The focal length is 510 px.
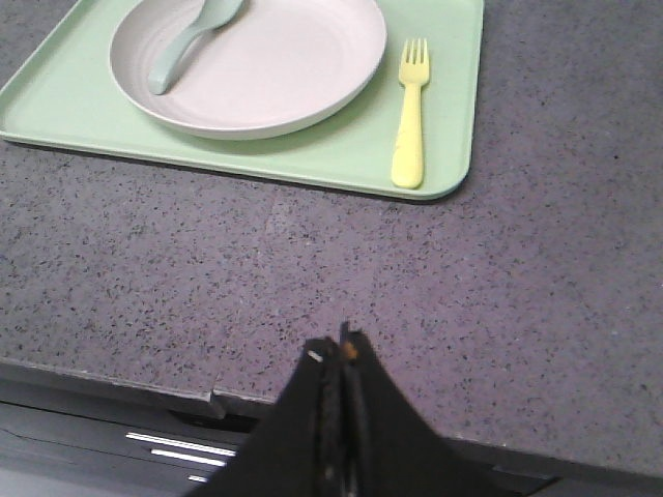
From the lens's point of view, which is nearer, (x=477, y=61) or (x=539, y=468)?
(x=539, y=468)

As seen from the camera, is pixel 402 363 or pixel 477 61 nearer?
pixel 402 363

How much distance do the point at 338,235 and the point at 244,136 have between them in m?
0.10

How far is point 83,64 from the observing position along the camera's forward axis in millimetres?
452

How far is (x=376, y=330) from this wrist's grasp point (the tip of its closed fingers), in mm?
187

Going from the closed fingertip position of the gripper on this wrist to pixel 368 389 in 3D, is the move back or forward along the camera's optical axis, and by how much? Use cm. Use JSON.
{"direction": "back", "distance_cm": 2.9}

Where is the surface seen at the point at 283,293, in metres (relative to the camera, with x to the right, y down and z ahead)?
(-0.028, 0.036, 0.317)

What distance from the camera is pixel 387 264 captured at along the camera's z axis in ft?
1.07

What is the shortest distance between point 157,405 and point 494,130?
0.30 m

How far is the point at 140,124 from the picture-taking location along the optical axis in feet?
1.33

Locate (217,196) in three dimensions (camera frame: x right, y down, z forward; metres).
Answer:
(-0.079, -0.029, 0.364)

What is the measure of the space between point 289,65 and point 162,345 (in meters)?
0.26

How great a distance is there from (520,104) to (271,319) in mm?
261

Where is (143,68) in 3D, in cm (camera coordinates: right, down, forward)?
(-15.8, -14.3, 44.0)

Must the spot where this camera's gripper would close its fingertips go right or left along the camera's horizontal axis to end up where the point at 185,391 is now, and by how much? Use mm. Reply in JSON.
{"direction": "left", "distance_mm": 82}

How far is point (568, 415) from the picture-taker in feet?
0.88

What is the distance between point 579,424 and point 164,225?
278mm

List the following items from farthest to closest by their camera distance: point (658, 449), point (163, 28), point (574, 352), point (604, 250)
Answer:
point (163, 28)
point (604, 250)
point (574, 352)
point (658, 449)

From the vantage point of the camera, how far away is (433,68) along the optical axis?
1.416 feet

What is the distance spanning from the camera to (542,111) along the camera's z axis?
0.40 meters

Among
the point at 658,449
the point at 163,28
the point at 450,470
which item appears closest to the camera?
the point at 450,470

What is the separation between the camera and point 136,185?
1.223 ft

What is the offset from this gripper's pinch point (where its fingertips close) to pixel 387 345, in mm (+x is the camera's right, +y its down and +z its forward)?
(31, 31, 178)

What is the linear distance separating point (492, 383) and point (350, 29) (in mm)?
334

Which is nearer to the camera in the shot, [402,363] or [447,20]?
[402,363]

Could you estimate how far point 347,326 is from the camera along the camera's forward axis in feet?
0.99

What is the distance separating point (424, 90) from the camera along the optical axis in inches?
16.40
